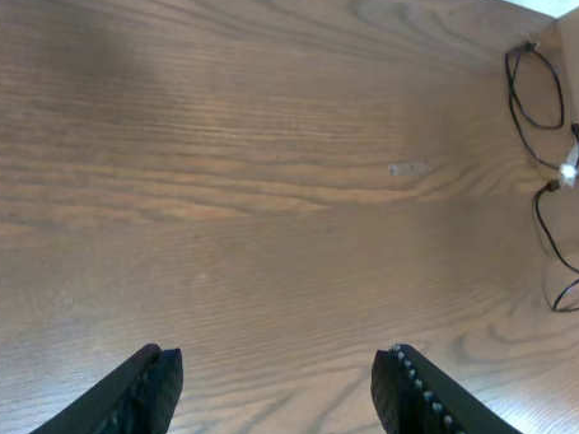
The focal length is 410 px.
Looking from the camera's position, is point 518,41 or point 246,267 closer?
point 246,267

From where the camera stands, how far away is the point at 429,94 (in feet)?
1.946

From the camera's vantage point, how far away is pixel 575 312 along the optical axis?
0.698 m

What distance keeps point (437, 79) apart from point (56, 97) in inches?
19.67

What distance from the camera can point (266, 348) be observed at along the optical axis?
397 mm

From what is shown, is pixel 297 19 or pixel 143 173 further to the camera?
pixel 297 19

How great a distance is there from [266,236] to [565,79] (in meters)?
0.758

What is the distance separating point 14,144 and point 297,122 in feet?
0.890

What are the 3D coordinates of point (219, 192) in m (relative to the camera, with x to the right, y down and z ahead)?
(-0.068, -0.023, 0.399)

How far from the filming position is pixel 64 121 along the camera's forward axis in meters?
0.337

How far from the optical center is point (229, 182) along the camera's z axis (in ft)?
1.333

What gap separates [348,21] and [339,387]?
441 mm

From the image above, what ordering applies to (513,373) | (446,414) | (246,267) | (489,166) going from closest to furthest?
1. (446,414)
2. (246,267)
3. (513,373)
4. (489,166)

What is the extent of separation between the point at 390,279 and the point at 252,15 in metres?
0.338

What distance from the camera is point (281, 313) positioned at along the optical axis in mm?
411

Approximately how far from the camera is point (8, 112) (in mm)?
317

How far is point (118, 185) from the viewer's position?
1.152 feet

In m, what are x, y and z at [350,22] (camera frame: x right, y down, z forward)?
(0.078, -0.250, 0.534)

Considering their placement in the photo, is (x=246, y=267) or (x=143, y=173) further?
(x=246, y=267)

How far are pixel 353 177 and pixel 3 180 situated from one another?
34.6 cm

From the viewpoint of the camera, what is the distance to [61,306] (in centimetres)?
31.3

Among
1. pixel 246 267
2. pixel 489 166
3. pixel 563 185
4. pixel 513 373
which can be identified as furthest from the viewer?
pixel 563 185

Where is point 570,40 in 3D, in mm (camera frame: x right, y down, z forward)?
(560, -352, 833)
